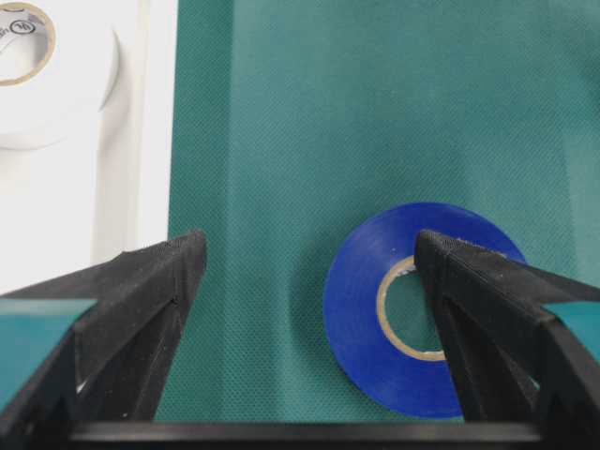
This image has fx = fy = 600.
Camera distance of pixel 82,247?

9.4 in

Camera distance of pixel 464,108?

9.6 in

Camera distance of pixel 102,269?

4.9 in

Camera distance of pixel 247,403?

8.7 in

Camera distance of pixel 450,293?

5.4 in

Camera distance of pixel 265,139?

9.7 in

